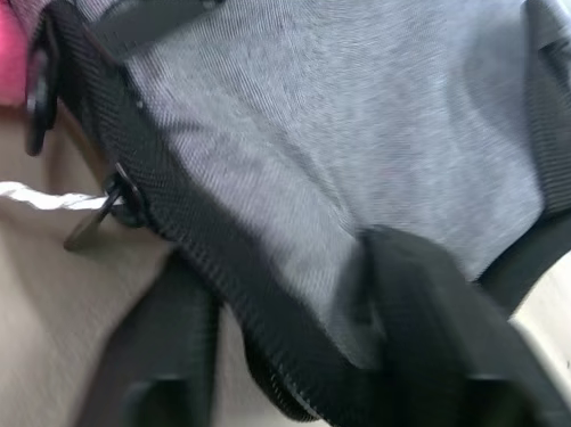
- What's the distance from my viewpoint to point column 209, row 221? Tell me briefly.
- 7.2 centimetres or so.
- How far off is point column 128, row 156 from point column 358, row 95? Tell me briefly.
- Straight line: 6.0 centimetres.
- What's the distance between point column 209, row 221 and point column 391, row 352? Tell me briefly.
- Roughly 3.8 centimetres in a straight line.
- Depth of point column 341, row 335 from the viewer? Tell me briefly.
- It's 7.8 centimetres away.
